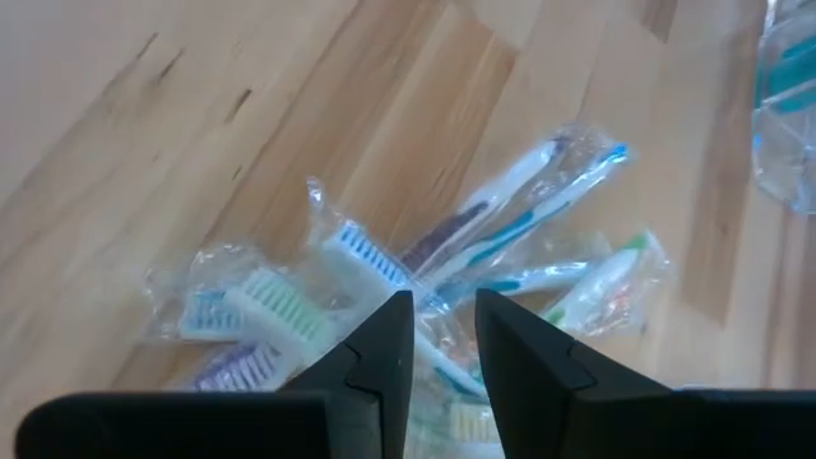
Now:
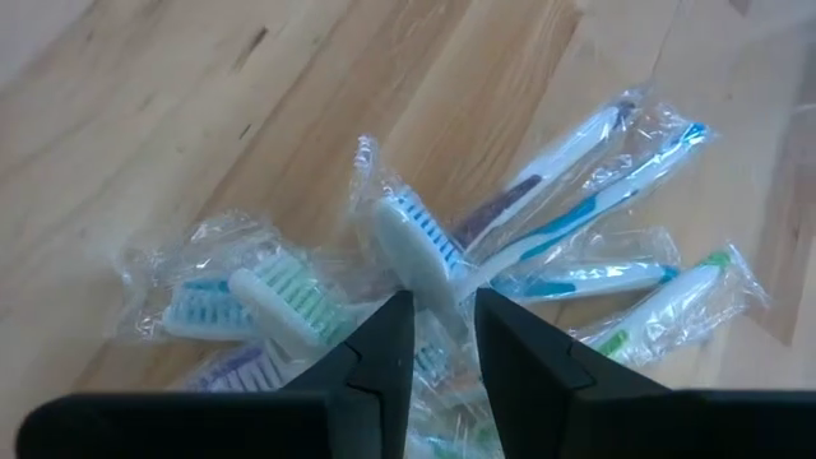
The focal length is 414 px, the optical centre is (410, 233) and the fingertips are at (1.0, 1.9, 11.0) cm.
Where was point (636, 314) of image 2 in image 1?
[570, 294]
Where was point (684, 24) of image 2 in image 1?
[609, 58]
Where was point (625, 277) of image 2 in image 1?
[566, 273]
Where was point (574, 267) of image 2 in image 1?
[519, 268]
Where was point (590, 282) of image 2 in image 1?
[535, 279]
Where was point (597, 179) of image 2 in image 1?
[537, 192]
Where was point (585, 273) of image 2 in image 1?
[529, 273]
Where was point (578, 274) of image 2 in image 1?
[522, 274]
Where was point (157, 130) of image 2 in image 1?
[165, 178]
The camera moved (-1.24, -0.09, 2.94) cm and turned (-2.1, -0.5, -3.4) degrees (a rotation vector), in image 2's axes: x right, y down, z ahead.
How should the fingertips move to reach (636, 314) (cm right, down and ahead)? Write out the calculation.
Match in image 1: (570, 294)
Lens distortion: small
With the camera's turn undone = (570, 294) rotated by (2.1, 0.5, 3.4) degrees = (570, 288)
Disparity in x = 570 − 636 = -66 px
Pixels from centre = 570 − 410 = 160 px
Depth = (focal length × move right − pixels from centre × move ahead) / disparity = (414 × (-1.24) − 160 × 2.94) / (-66) = (-513.36 − 470.4) / (-66) = -983.76 / (-66) = 14.9 cm
Right of the camera = (x − centre x) × depth / focal length = (636 − 410) × 14.9 / 414 = 8.1 cm
Down from the camera = (y − centre y) × depth / focal length = (314 − 233) × 14.9 / 414 = 2.9 cm
Offset = (right, down, depth) − fingertips = (8.1, 2.9, 14.9) − (1.0, 1.9, 11.0) = (7.1, 1.0, 3.9) cm
Between the fingers? no
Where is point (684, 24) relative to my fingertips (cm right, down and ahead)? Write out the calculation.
Match in image 1: (609, 58)
Lens distortion: small
With the camera's turn undone = (609, 58) rotated by (2.1, 0.5, 3.4) degrees = (627, 52)
Disparity in x = 627 − 684 = -57 px
Pixels from centre = 627 − 410 = 217 px
Depth = (focal length × move right − pixels from centre × move ahead) / disparity = (414 × (-1.24) − 217 × 2.94) / (-57) = (-513.36 − 637.98) / (-57) = -1151.34 / (-57) = 20.2 cm
Right of the camera ≈ 13.5 cm
Down from the camera ≈ -10.3 cm
Offset = (right, down, depth) − fingertips = (13.5, -10.3, 20.2) − (1.0, 1.9, 11.0) = (12.5, -12.2, 9.2) cm
Between the fingers? no
